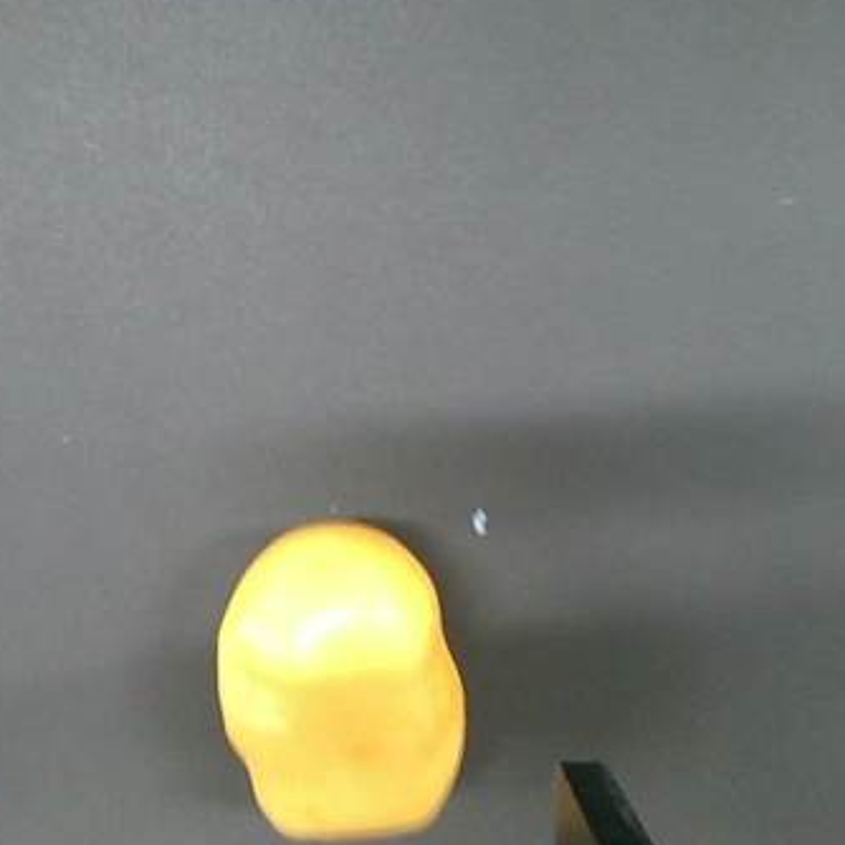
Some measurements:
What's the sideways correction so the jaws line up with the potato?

My estimate is 1.1 centimetres right.

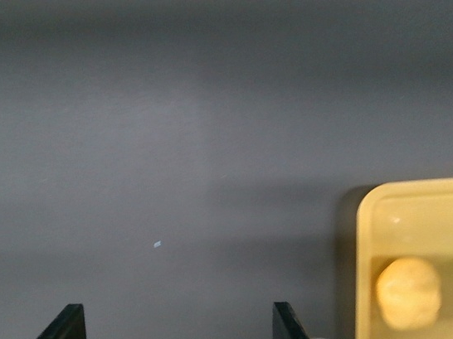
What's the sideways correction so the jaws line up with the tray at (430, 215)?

My estimate is 27.9 centimetres right.

